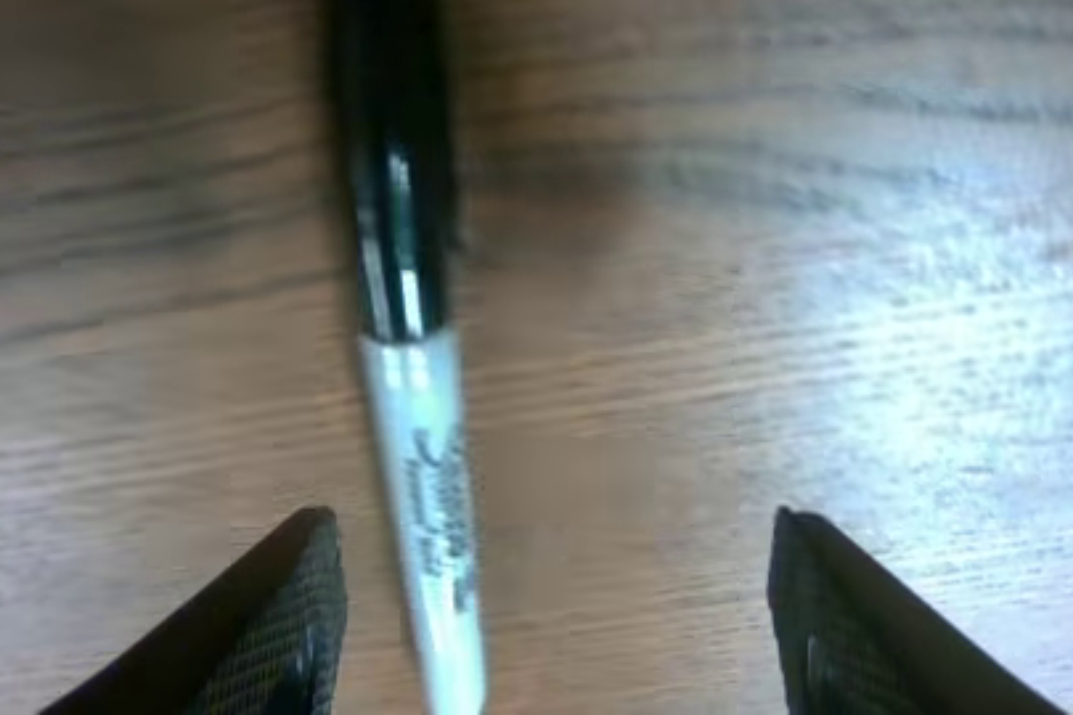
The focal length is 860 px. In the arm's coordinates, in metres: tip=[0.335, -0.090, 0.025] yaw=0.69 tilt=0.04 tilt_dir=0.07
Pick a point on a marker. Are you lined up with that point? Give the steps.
Marker: at (406, 398)
Where the gripper would land: (554, 367)
Offset right in the image: about -0.022 m
Offset up in the image: about -0.003 m
Image right, in the arm's axes = (cos(yaw), sin(yaw)) = (cos(0.69), sin(0.69)) = (0.771, 0.637)
Image up, in the arm's axes = (-sin(yaw), cos(yaw)) = (-0.637, 0.771)
Move = offset right * image right + offset up * image up = -0.022 * (0.771, 0.637) + (-0.003) * (-0.637, 0.771) = (-0.015, -0.016) m
Target = tip + move = (0.335, -0.090) + (-0.015, -0.016) = (0.320, -0.106) m
Distance to move = sqrt((-0.015)^2 + (-0.016)^2) = 0.022 m
Lined up (within 0.02 m)? 0.022 >= 0.02, so no
